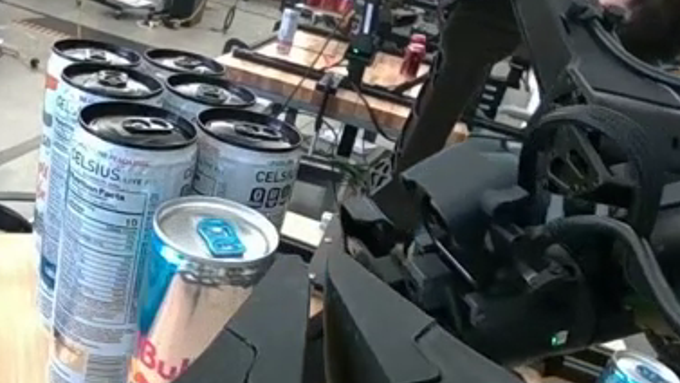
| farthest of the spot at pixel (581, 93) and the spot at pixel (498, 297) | The spot at pixel (581, 93). |
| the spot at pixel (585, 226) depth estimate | 0.27 m. |
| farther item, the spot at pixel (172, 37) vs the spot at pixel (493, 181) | The spot at pixel (172, 37). |
